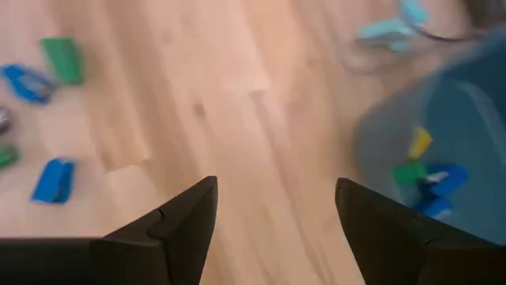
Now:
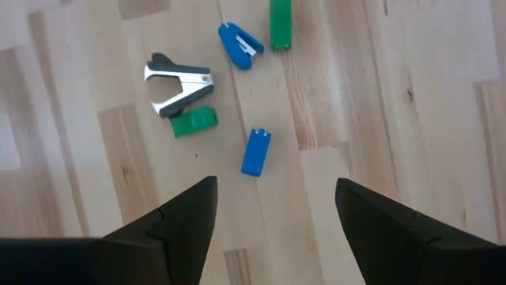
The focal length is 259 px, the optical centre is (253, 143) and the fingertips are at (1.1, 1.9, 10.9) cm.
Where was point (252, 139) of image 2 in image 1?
[47, 169]
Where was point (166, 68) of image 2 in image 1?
out of view
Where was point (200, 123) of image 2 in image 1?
out of view
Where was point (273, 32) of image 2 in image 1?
[55, 68]
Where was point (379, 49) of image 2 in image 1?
[166, 73]
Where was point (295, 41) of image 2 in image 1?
[90, 73]
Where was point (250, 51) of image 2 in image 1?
[35, 87]
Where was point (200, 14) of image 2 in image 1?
out of view
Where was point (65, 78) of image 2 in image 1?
out of view
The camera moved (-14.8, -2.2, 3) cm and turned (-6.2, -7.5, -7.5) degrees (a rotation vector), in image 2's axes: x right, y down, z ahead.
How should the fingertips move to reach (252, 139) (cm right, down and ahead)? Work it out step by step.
In image 1: (47, 169)
Lens distortion: small
With the camera's turn undone = (47, 169) rotated by (6.2, 7.5, 7.5) degrees = (98, 117)
Shift in x = 98 − 252 = -154 px
Pixels from centre = 98 − 253 = -155 px
Depth = (focal length × move right − pixels from centre × move ahead) ÷ shift = (259 × (-14.8) − (-155) × 3) ÷ (-154) = (-3833.2 − (-465)) ÷ (-154) = -3368.2 ÷ (-154) = 21.9 cm
Right of the camera = (x − centre x) × depth ÷ focal length = (252 − 253) × 21.9 ÷ 259 = -0.1 cm
Down from the camera = (y − centre y) × depth ÷ focal length = (139 − 143) × 21.9 ÷ 259 = -0.3 cm
Offset = (right, down, depth) − fingertips = (-0.1, -0.3, 21.9) − (1.1, 1.9, 10.9) = (-1.2, -2.2, 11.0) cm
If I closed now, would that point be between the fingertips? no
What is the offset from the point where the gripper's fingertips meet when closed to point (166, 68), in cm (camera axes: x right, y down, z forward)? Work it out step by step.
In image 1: out of view, so can't triangulate
Depth by eye ≈ 20.9 cm
Right of the camera = (x − centre x) × depth ÷ focal length = (166 − 253) × 20.9 ÷ 259 = -7.0 cm
Down from the camera = (y − centre y) × depth ÷ focal length = (68 − 143) × 20.9 ÷ 259 = -6.1 cm
Offset = (right, down, depth) − fingertips = (-7.0, -6.1, 20.9) − (1.1, 1.9, 10.9) = (-8.1, -8.0, 10.0) cm
If I closed now, would that point be between the fingertips? no
